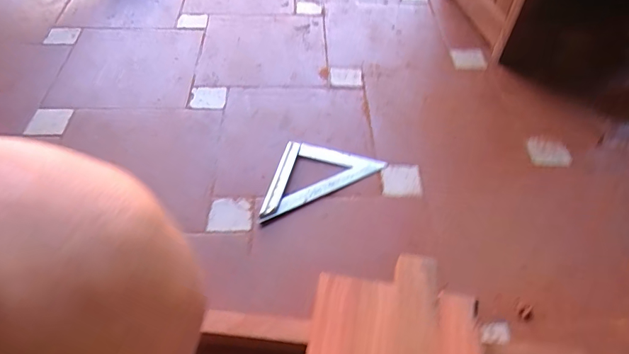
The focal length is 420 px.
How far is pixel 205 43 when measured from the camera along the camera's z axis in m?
1.005

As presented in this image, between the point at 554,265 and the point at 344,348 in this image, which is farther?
the point at 554,265

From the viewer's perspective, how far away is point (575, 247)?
0.698 metres

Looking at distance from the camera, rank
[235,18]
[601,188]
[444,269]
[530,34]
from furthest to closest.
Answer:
[235,18], [530,34], [601,188], [444,269]

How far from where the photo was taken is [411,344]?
51.6 centimetres

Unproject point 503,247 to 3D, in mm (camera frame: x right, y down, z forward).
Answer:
(317, 118, 711)

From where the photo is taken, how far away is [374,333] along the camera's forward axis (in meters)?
0.525

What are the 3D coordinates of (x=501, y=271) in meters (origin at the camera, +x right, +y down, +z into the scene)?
(0.304, 0.153, 0.687)

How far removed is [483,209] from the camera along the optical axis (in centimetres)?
76.1

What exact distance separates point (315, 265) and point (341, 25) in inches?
25.03

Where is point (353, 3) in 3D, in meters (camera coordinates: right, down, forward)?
(0.099, -0.445, 1.090)

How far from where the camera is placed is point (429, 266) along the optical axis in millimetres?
565

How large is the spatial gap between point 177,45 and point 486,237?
782 millimetres

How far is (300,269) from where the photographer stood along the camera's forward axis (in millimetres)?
678

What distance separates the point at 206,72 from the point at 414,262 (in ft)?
2.041

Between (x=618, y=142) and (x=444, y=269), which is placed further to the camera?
(x=618, y=142)

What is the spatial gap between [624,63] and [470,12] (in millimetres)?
395

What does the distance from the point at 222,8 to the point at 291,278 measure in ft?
2.449

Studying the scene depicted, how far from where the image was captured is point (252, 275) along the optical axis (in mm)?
677

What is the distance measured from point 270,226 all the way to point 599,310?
0.514m

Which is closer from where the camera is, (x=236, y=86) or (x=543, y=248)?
(x=543, y=248)

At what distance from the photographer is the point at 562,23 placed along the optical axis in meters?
0.949

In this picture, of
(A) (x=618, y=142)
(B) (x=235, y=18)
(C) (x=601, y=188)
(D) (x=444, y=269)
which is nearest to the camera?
(D) (x=444, y=269)
